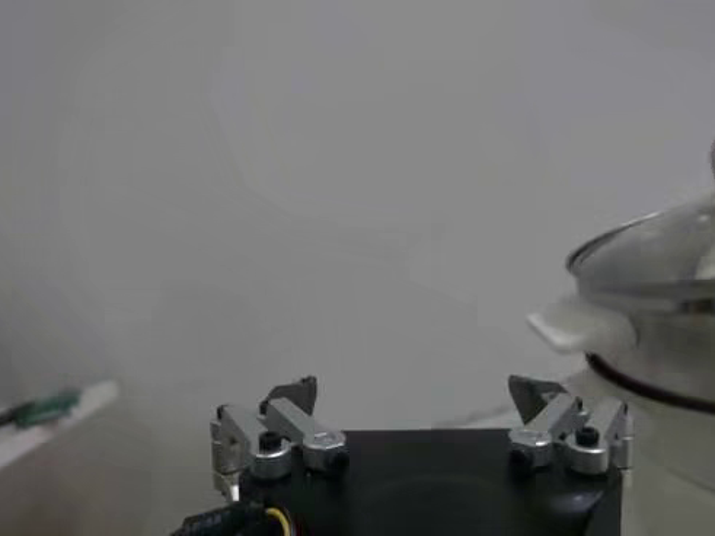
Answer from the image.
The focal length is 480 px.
- For my depth test, please say which of the point at (677,142) and the point at (149,436) is the farther object.
- That's the point at (149,436).
- What distance separates the point at (570,95) from the point at (606,72)?
- Approximately 0.05 m.
- Work out which of the point at (549,127) and the point at (82,490) is closer to the camera.
- Closer: the point at (549,127)
- More than 0.3 m between the camera and the point at (606,72)? Answer yes or no.
- yes
